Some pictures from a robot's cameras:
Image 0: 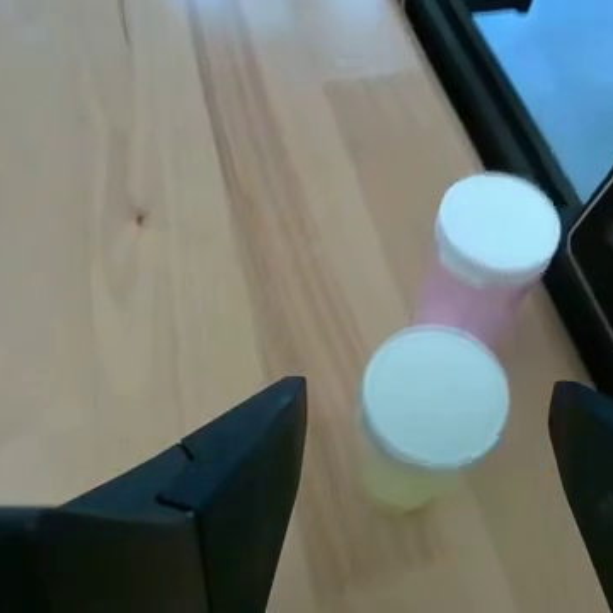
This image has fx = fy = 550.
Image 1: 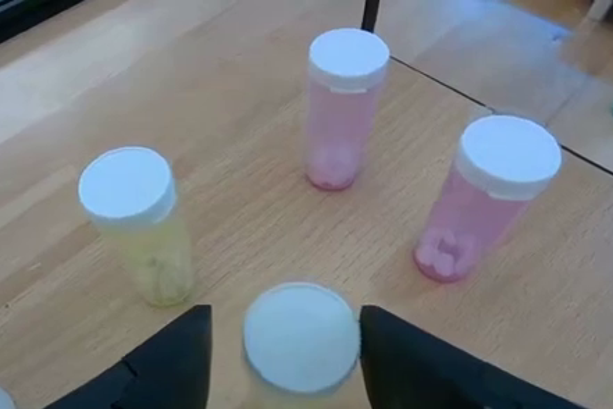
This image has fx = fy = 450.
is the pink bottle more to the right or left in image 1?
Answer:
right
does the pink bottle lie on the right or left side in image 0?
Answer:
right
